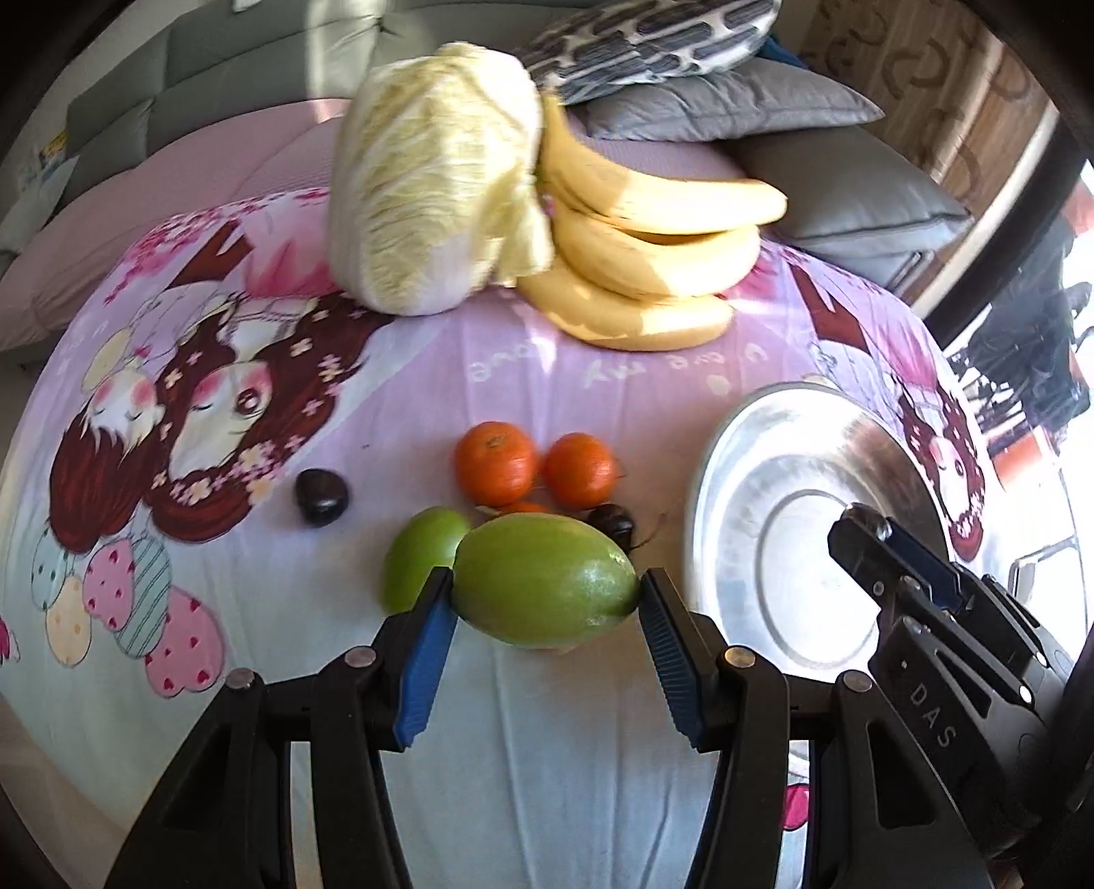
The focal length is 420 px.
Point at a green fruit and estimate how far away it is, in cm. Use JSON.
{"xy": [537, 581], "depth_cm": 10.0}
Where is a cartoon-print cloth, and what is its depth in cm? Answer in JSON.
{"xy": [210, 585], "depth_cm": 16.4}
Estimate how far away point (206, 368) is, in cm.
21.4
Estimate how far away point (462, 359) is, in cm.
23.7
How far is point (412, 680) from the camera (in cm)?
7.4
